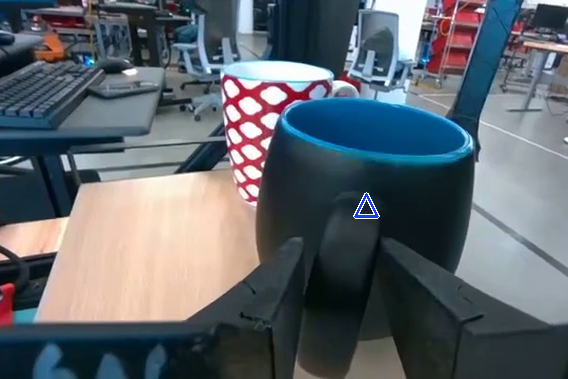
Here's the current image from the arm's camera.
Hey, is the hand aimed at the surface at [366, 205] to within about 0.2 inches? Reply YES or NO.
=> NO.
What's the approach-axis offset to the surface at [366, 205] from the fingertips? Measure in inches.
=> 0.3 inches.
